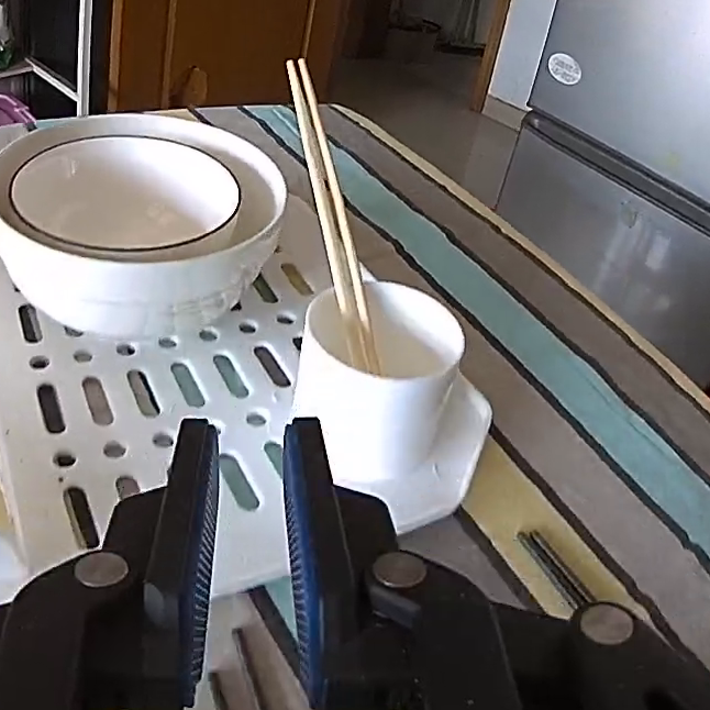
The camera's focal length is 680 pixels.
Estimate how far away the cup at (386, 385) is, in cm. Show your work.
Physical size: about 6.2 cm
Edge pixels: (298, 371), (447, 395)
Apparent size = sqrt((447 - 298)^2 + (395 - 371)^2) = 151 px
Distance from the camera = focal length * physical size / apparent size = 680 * 6.2 / 151 = 27.9 cm
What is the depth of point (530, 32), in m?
2.681
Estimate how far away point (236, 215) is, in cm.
34.2
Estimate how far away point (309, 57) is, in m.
1.967
